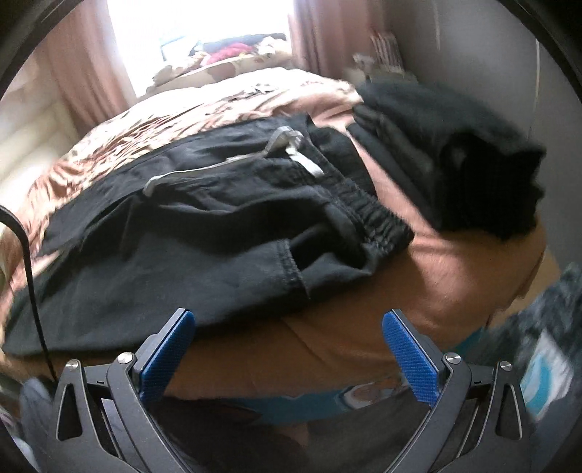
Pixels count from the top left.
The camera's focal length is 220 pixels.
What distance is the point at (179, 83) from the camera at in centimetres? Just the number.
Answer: 119.9
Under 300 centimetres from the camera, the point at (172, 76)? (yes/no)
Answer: Yes.
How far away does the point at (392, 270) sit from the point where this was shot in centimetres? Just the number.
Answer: 20.7
